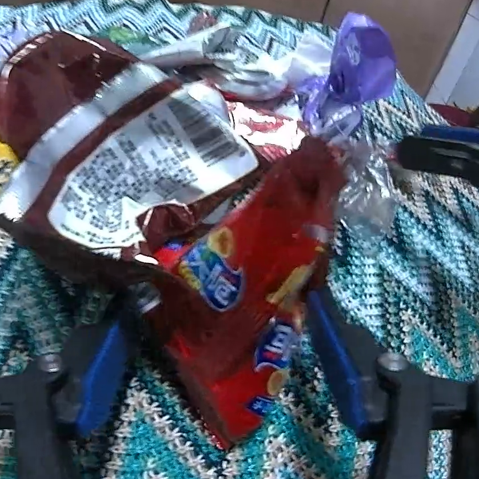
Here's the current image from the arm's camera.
From this photo, how wide is the barcode (centimetres)? Answer: ~1.3 centimeters.
Need the barcode's length. (Unit: centimetres) Answer: ~2.6 centimeters.
The red snack bag at column 229, row 346 — depth (centimetres)? Answer: ~9.0 centimeters.
Range to the barcode (centimetres)? Answer: ~13.1 centimeters.
